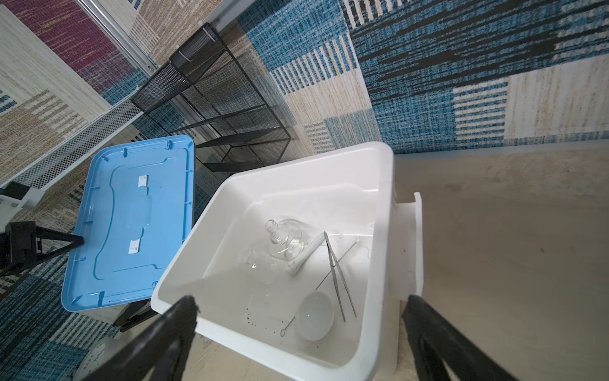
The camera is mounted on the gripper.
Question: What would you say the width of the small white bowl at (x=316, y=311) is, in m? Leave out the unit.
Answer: 0.061

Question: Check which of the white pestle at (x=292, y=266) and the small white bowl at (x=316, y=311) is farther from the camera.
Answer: white pestle

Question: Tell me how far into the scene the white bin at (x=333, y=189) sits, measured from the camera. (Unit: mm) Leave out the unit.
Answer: 346

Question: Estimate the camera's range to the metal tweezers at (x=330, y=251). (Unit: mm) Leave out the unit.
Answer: 399

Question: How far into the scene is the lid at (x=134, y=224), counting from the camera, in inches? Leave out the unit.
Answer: 18.1

